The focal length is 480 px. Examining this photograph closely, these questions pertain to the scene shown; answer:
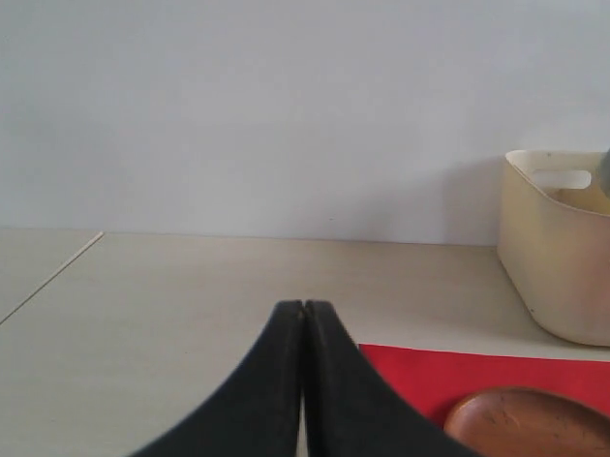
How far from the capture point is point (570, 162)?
61.9 cm

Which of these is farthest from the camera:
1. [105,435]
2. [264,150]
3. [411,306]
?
[264,150]

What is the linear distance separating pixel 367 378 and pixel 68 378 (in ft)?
1.418

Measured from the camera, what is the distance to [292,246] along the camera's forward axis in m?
0.692

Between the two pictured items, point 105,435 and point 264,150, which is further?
point 264,150

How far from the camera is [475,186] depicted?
0.644m

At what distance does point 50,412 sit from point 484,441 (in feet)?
1.120

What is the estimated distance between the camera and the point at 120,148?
66.9 cm

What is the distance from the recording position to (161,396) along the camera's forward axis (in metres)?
0.417

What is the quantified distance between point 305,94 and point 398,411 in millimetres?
572

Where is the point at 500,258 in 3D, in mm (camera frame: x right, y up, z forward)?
(263, -41, 650)

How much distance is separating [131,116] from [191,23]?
0.153m

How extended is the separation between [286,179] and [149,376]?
1.061 ft

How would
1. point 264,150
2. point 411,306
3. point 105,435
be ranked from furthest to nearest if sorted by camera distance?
point 264,150 → point 411,306 → point 105,435

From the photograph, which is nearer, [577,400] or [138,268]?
[577,400]

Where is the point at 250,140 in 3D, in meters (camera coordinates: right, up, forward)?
(-0.075, 0.120, 0.644)

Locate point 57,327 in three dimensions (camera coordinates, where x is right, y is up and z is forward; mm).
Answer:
(-259, -104, 509)

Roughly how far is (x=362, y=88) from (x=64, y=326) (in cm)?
43.9

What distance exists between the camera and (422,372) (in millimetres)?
435

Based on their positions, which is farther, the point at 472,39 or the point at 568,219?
the point at 472,39

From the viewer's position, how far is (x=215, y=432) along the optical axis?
6.5cm

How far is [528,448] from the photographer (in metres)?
0.355

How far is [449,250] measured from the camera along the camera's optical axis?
26.65 inches
